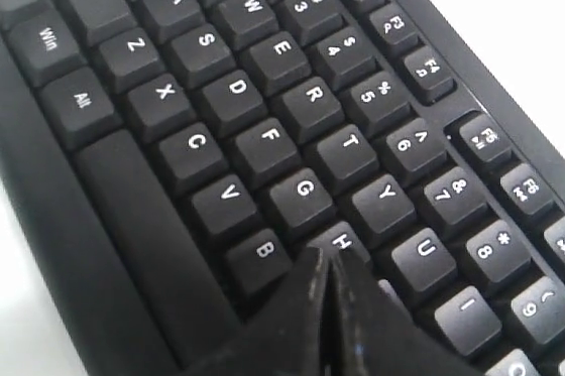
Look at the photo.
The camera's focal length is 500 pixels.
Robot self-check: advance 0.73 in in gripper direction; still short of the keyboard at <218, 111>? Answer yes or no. yes
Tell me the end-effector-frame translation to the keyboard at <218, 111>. The gripper should go 3.2 cm to the left, 3.9 cm up and 4.3 cm forward.
